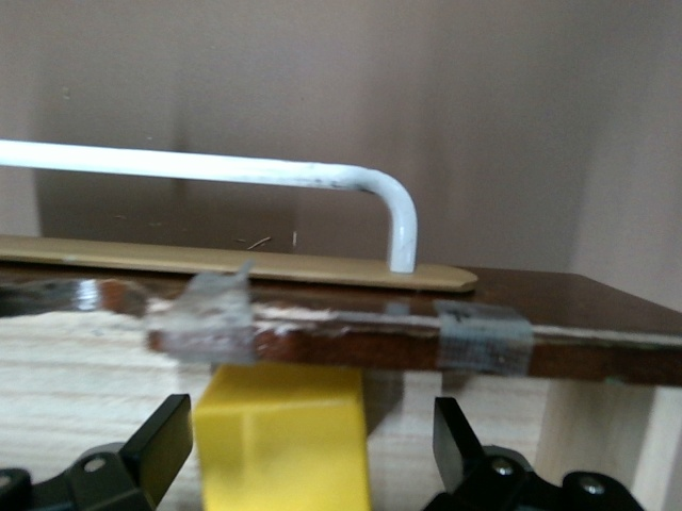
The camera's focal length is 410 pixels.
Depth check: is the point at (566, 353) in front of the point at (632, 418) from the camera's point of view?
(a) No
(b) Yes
b
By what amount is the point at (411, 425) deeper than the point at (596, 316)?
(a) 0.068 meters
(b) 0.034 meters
a
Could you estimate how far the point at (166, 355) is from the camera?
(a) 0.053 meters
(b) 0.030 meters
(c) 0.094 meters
c
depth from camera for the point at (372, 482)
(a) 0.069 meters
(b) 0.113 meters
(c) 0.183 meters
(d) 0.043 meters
c
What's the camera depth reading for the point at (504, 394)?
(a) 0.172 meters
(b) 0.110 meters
a
